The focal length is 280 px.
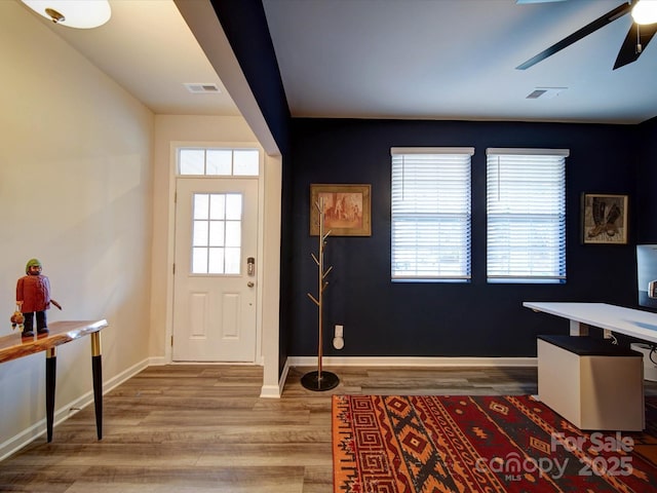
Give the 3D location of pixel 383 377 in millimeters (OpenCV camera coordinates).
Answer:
(544, 1297, 2729)

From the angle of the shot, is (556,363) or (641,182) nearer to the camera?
(556,363)

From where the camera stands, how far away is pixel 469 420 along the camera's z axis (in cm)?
201

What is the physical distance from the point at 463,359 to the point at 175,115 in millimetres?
4139

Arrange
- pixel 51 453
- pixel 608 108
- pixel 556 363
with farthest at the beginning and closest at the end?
pixel 608 108 > pixel 556 363 > pixel 51 453

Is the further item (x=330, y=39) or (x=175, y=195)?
(x=175, y=195)

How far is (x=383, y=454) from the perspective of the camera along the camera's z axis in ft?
5.47

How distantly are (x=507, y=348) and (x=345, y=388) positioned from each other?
1.89 metres

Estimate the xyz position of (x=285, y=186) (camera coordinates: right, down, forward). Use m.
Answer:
(-0.41, -0.58, 2.65)

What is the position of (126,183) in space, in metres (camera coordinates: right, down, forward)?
(-1.93, -0.60, 2.63)

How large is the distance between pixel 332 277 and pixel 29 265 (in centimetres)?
227

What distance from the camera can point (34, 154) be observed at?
1822mm

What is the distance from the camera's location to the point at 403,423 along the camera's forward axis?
1.97 m

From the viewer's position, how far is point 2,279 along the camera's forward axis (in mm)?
1633

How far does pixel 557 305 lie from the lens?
7.55 ft

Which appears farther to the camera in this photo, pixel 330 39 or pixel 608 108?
pixel 608 108

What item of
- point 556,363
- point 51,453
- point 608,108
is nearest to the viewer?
point 51,453

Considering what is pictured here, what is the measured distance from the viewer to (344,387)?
2.51 meters

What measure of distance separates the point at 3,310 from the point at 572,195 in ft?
16.2

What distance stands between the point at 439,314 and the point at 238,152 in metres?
2.87

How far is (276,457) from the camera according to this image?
5.47 feet

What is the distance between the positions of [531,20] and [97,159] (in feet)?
10.9

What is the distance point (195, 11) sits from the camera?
96 cm
